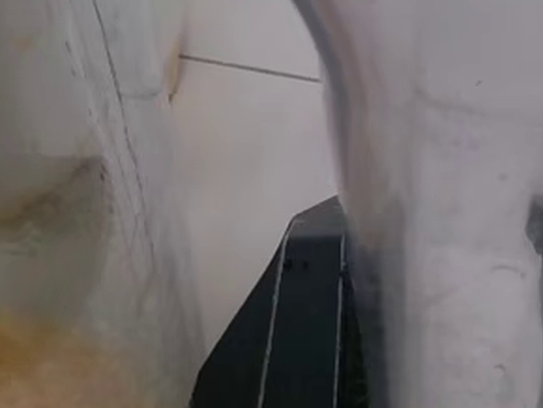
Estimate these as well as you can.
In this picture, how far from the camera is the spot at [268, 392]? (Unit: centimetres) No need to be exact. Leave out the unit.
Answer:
6
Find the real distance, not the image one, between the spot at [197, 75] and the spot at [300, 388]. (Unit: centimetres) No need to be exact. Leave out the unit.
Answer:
22
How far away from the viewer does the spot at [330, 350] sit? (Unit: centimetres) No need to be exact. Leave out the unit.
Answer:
6
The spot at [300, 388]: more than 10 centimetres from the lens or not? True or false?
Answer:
False
